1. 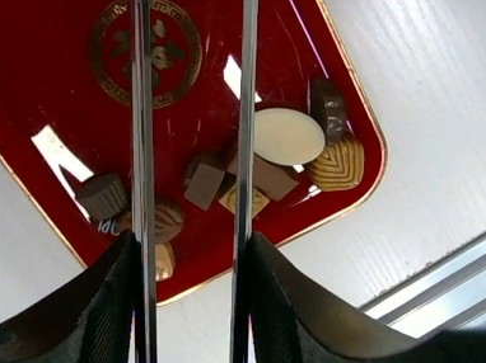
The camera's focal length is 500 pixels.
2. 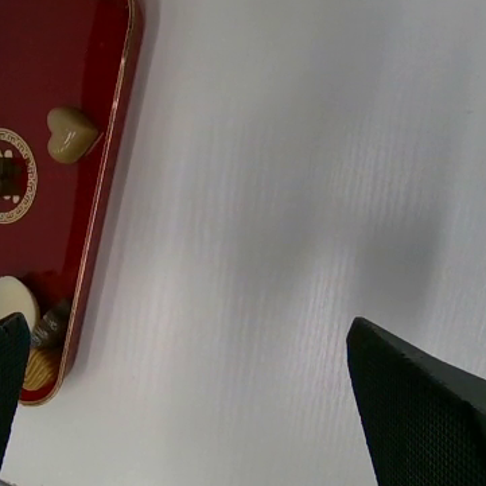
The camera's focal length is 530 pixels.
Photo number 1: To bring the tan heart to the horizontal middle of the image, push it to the left.
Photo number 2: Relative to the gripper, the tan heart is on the left.
